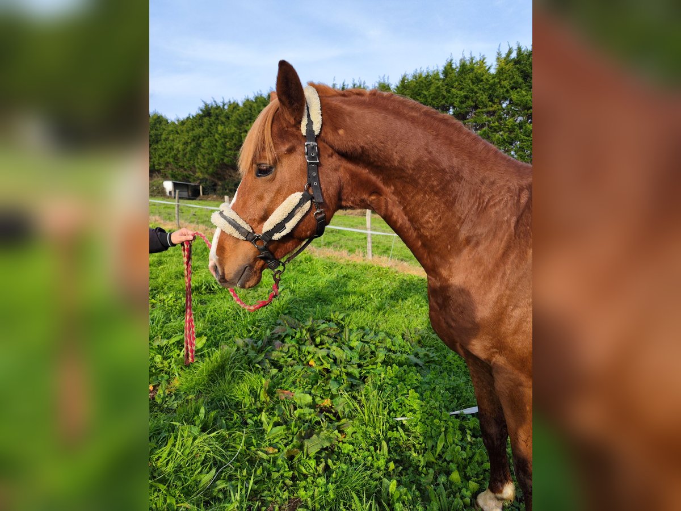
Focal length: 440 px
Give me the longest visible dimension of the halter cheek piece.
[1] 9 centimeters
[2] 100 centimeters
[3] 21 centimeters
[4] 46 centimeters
4
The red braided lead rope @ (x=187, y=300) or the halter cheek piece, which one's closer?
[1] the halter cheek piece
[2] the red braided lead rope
1
